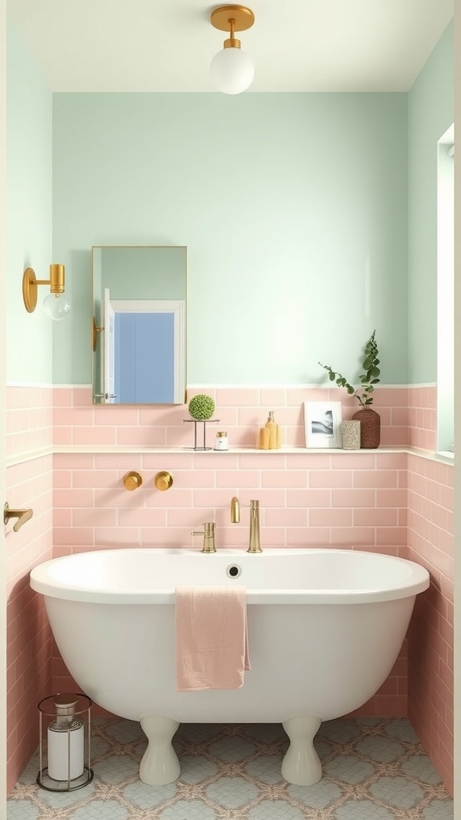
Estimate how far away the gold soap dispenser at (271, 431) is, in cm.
333.4
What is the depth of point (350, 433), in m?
3.32
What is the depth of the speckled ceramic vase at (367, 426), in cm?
334.2
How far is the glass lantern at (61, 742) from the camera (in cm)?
272.5
